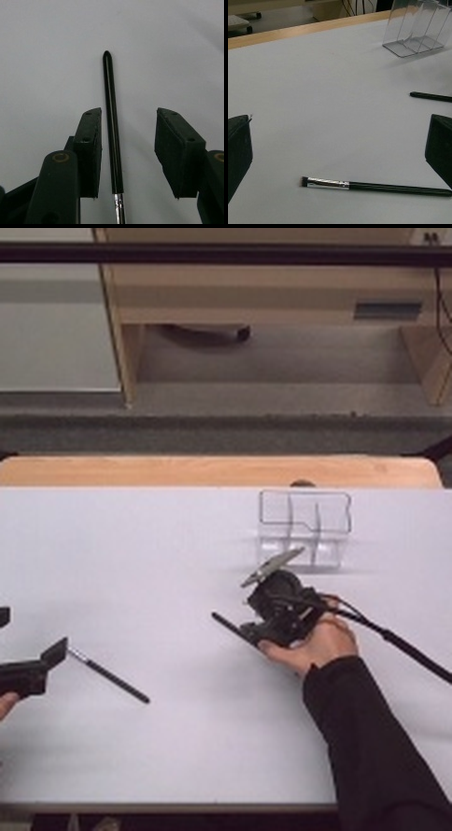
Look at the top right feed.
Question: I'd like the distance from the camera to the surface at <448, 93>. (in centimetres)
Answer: 33.1 cm

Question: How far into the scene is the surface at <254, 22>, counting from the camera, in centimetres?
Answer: 185.5 cm

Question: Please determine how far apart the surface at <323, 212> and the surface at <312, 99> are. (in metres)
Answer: 0.154 m

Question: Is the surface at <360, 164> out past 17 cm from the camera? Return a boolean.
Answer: true

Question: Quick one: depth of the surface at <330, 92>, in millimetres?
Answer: 303 mm

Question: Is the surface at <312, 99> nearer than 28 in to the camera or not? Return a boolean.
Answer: true

